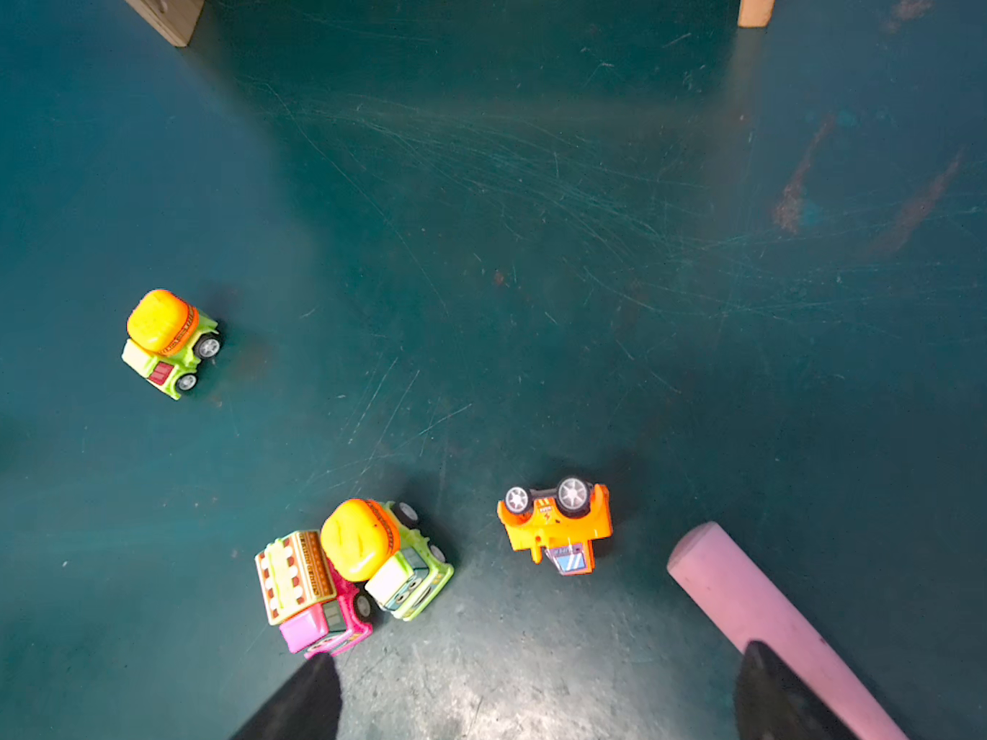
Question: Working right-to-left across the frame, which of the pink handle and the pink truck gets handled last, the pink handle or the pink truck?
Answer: the pink truck

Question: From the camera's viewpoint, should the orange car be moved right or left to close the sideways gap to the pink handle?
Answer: right

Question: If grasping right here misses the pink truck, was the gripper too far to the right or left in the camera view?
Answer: right

